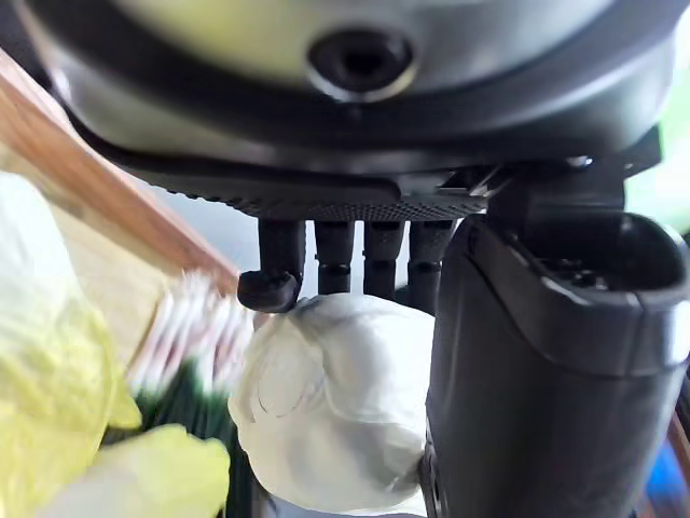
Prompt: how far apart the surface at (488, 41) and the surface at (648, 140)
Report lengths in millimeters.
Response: It comes to 32 mm.

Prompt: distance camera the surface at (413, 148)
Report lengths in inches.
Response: The camera is 1.8 in from the surface at (413, 148).

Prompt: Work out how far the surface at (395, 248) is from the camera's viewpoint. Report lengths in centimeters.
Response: Close to 14.4 cm.

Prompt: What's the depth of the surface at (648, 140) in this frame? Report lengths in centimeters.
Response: 4.8 cm, roughly.

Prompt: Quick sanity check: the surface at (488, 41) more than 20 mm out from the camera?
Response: yes

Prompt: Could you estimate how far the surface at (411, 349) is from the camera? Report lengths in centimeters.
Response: The camera is 10.4 cm from the surface at (411, 349).

